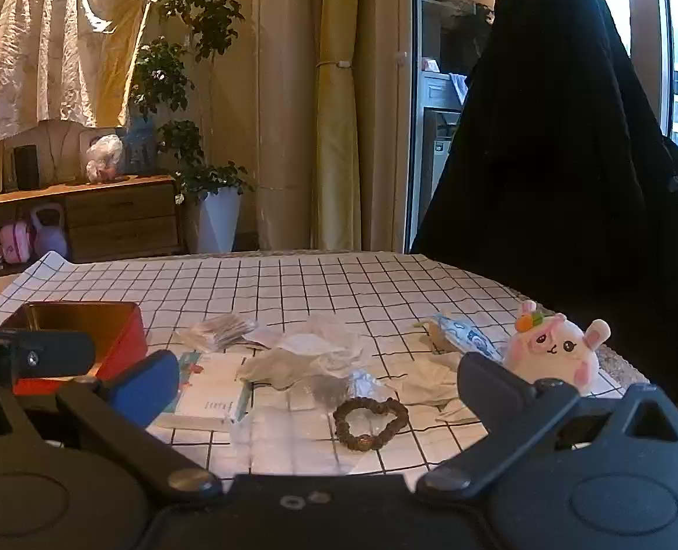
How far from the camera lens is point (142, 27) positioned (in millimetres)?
1654

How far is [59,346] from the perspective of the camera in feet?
0.483

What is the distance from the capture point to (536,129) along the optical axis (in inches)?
30.57

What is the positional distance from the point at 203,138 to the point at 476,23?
1.762m

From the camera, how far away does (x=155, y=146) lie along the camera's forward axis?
1938mm

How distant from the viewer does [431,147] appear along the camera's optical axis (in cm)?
191.6

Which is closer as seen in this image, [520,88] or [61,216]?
[520,88]

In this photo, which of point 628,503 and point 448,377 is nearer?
point 628,503

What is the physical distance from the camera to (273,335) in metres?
0.558

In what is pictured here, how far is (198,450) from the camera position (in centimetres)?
36.2

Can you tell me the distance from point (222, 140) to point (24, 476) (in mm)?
2147

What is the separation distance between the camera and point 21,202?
1.530 metres

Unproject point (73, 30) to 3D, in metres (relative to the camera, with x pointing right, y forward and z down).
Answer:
(-1.228, 1.508, -1.130)

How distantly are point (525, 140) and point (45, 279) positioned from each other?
0.995 meters

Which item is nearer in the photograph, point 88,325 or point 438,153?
point 88,325

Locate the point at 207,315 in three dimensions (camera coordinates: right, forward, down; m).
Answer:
(-0.193, 0.621, 0.060)

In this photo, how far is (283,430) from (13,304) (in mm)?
554

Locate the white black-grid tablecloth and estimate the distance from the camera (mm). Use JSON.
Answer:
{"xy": [271, 281], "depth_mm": 749}
